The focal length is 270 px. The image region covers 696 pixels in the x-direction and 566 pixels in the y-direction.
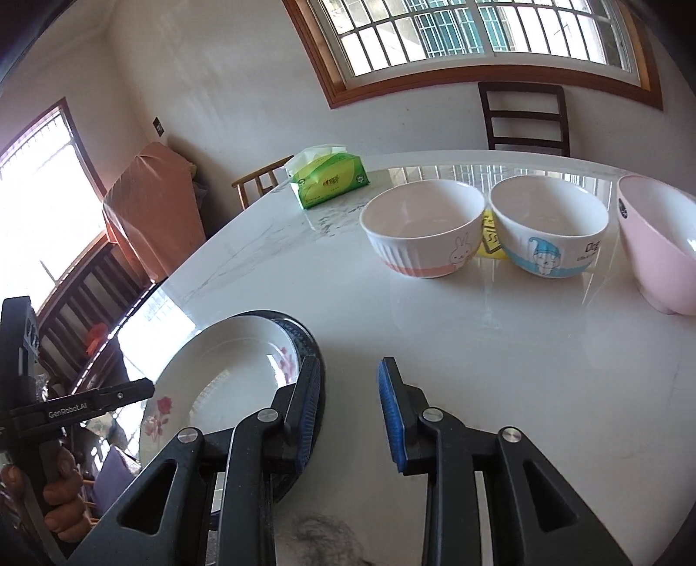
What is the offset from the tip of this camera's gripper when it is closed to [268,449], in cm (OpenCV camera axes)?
(-2.5, 1.0, -6.1)

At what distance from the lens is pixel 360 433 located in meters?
0.16

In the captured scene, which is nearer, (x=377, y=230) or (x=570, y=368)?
(x=570, y=368)

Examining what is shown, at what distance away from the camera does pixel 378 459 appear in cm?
14.1

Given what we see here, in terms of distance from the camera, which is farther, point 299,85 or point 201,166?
point 201,166

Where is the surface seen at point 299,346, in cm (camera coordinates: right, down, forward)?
(-3.2, 3.4, 17.7)

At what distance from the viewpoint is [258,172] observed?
1.34 m

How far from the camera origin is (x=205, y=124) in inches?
57.43

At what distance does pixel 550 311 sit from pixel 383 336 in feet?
0.45

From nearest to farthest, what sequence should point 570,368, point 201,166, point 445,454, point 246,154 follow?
point 445,454, point 570,368, point 246,154, point 201,166

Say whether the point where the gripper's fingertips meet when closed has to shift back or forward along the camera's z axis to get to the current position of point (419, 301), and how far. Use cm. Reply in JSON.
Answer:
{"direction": "forward", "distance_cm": 9.3}

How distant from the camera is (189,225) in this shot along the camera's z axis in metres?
1.84

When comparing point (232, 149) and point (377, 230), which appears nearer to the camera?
point (377, 230)

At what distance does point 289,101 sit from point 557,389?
59.47 inches

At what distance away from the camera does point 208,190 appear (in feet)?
6.57

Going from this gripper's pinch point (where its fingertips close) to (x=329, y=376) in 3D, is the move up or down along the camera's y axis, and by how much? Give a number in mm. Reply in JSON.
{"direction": "down", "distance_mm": 25}

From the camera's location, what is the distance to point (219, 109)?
1307mm

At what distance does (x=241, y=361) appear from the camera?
0.711 feet

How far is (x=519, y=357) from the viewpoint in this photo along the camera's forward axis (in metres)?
0.15

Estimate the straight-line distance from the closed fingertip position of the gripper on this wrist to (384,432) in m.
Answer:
0.06

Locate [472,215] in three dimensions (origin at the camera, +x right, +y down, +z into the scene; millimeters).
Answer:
(115, -74, 221)

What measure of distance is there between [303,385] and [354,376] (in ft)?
0.32

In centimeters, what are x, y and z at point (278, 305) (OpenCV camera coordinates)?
(-7.5, 1.0, 28.6)

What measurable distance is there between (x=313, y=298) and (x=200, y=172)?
227.2 cm

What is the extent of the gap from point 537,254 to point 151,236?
2.24 m

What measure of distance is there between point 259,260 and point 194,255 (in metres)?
0.27

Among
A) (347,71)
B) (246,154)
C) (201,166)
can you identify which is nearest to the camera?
(347,71)
